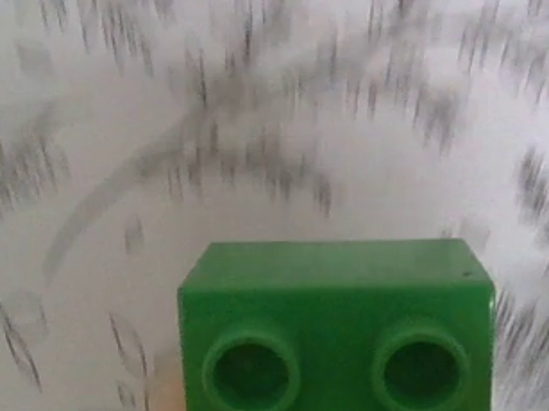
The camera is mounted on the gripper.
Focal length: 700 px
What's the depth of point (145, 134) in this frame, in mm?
121 millimeters.
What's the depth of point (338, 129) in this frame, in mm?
119 millimeters.
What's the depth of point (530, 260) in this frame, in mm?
117 millimeters.
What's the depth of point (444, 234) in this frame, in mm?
118 millimeters.
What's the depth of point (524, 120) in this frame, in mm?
117 millimeters.
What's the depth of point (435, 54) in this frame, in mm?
117 millimeters.
